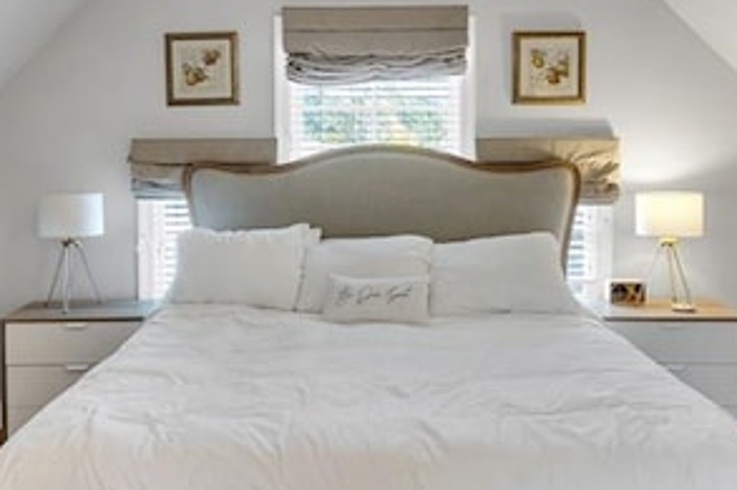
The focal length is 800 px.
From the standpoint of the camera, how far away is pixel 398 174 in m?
4.13

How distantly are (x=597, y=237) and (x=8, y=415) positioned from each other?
120 inches

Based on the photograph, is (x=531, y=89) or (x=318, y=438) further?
(x=531, y=89)

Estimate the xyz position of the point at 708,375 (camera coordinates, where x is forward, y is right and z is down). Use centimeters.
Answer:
(380, 159, 60)

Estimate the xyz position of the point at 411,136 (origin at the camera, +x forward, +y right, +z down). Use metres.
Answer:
(4.27, 0.23, -0.59)

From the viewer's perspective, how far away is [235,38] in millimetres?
4155

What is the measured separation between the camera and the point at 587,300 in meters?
4.25

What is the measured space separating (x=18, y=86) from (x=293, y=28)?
1480mm

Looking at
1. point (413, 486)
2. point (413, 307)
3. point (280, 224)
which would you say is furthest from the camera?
point (280, 224)

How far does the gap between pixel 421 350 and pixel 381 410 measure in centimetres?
67

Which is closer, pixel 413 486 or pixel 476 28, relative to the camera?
pixel 413 486

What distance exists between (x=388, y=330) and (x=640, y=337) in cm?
137

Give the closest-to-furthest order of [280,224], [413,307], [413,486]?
[413,486], [413,307], [280,224]

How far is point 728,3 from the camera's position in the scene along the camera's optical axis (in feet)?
11.9

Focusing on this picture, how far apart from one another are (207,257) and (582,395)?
6.35ft

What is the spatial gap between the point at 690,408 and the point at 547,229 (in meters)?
1.94

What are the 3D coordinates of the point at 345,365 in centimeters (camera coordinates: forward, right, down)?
(264, -7, 38)

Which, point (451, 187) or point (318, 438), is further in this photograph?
point (451, 187)

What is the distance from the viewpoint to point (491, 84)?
13.8ft

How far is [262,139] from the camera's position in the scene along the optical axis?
4.22m

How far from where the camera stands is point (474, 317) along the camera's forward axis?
3.40m

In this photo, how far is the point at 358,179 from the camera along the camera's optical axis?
414 centimetres

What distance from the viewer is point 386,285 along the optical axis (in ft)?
11.0
